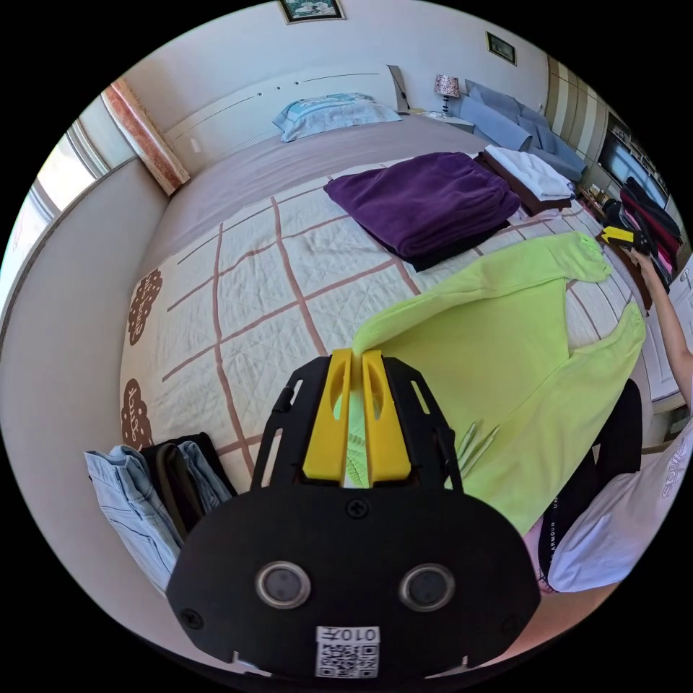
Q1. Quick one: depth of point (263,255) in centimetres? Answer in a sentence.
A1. It's roughly 43.3 centimetres from the lens.

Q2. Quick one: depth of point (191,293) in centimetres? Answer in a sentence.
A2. It's roughly 43.6 centimetres from the lens.

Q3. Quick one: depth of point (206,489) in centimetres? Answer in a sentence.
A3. It's roughly 23.2 centimetres from the lens.

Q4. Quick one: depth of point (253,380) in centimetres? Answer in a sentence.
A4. It's roughly 33.7 centimetres from the lens.

